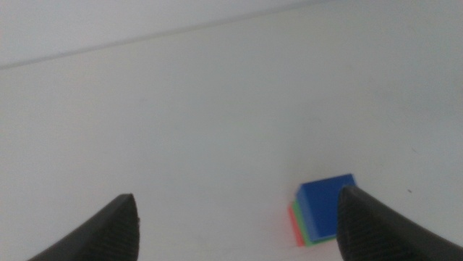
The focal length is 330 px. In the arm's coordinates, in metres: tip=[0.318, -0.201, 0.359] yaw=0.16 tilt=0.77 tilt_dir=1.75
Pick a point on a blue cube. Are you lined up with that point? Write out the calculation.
Blue cube: at (325, 206)
Going straight down, the gripper lands at: (243, 255)
Gap right in the image ≈ 0.077 m
Gap up in the image ≈ 0.034 m
Image right, in the arm's axes = (cos(yaw), sin(yaw)) = (cos(0.16), sin(0.16)) = (0.987, 0.159)
Image up, in the arm's axes = (-sin(yaw), cos(yaw)) = (-0.159, 0.987)
Move = gap right × image right + gap up × image up = 0.077 × (0.987, 0.159) + 0.034 × (-0.159, 0.987) = (0.071, 0.046) m
Goal = tip + move = (0.318, -0.201) + (0.071, 0.046) = (0.389, -0.155) m
Length of the move = √(0.071² + 0.046²) = 0.085 m
Lined up (within 0.02 m)? 0.085 ≥ 0.02, so no
